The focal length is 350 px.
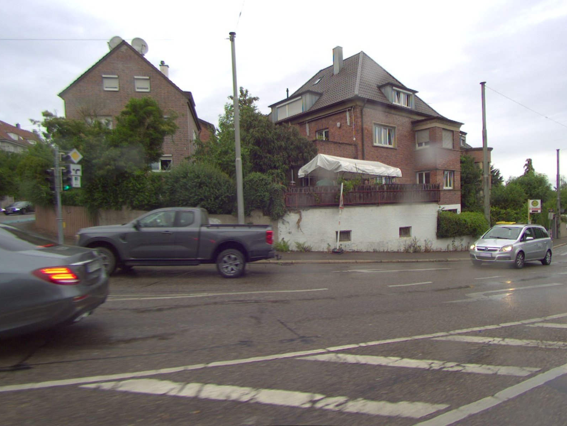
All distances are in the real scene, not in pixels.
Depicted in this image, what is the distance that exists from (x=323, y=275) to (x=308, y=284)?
826 millimetres

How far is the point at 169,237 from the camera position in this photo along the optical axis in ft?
30.5

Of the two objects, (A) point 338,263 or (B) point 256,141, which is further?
(B) point 256,141

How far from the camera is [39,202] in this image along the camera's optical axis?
65.4 feet

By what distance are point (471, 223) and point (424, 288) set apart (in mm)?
12722

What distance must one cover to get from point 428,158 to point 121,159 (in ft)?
63.0

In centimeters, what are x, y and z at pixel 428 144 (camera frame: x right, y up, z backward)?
(1017, 461, -2392)

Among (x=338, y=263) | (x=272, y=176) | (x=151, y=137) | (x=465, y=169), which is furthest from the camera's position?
(x=465, y=169)

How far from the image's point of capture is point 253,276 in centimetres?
971

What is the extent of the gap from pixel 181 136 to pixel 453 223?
68.1 ft

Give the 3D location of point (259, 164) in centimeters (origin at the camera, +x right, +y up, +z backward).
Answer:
(-121, 242, -1843)

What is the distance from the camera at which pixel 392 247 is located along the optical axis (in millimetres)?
16696

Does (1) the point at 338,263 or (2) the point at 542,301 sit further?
(1) the point at 338,263

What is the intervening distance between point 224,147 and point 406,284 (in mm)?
12103

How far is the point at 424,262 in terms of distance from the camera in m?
14.3

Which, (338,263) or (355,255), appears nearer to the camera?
(338,263)

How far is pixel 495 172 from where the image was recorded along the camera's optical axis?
4242cm

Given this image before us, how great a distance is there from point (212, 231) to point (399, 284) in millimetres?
5085

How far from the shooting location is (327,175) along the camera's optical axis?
19.8 metres

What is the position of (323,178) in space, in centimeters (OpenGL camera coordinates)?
(228, 190, -1971)

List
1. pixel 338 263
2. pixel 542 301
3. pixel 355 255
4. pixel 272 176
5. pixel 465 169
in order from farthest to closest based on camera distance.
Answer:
pixel 465 169 → pixel 272 176 → pixel 355 255 → pixel 338 263 → pixel 542 301

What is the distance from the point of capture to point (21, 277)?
12.6ft

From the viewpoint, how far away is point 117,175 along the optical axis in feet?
52.6
